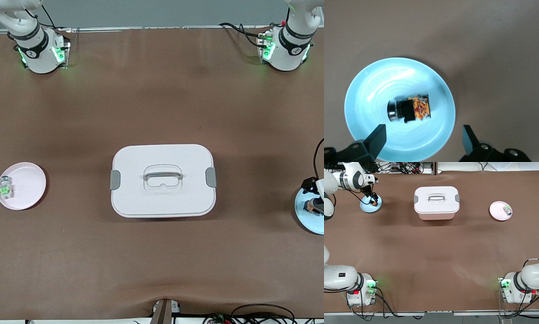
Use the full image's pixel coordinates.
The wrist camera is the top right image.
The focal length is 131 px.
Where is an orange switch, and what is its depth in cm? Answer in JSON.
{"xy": [411, 109], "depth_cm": 20.3}
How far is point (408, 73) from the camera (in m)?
0.214
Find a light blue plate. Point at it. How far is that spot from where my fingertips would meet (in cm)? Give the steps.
Where the fingertips would meet: pixel (424, 131), depth: about 16.4 cm
Light blue plate: pixel (361, 87), depth: about 21.7 cm
Ahead = object depth - fingertip depth = 21.7 - 16.4 = 5.3 cm
Right of the fingertips: about -11.0 cm
Down from the fingertips: about -5.3 cm
Distance = sqrt(ahead^2 + right^2 + down^2) = sqrt(5.3^2 + (-11.0)^2 + (-5.3)^2) = 13.3 cm
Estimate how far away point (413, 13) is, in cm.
20.8
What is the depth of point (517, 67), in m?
0.219
